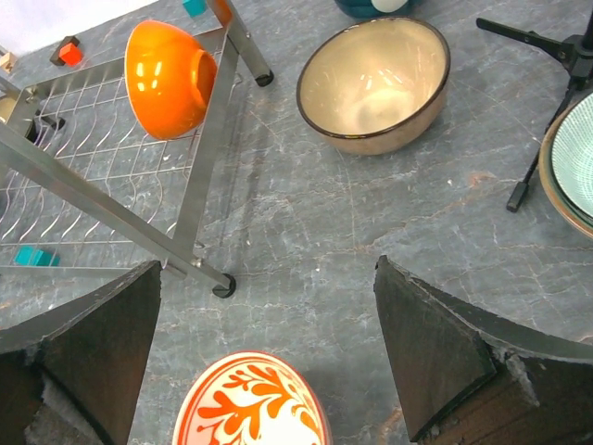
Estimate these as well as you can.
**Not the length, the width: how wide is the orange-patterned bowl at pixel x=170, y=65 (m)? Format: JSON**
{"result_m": 0.081}

